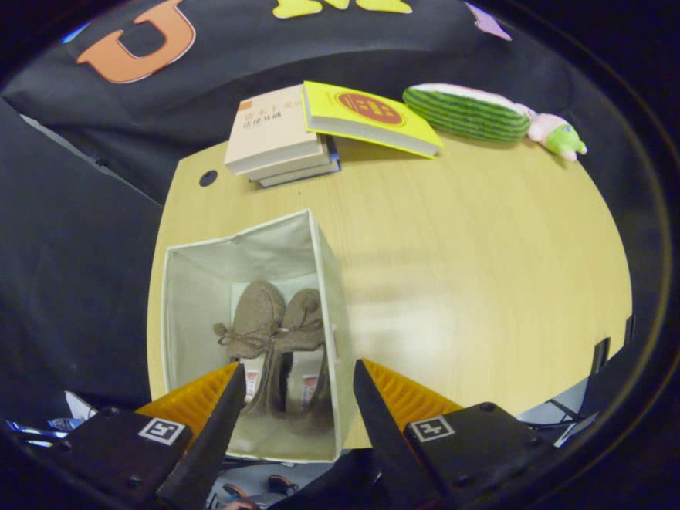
the point at x=248, y=268 range from camera: 333 mm
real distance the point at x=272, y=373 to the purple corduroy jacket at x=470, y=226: Not in view
camera-to-watermelon plush toy distance: 377 mm
the point at x=465, y=257 depth value: 370 mm
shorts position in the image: Not in view
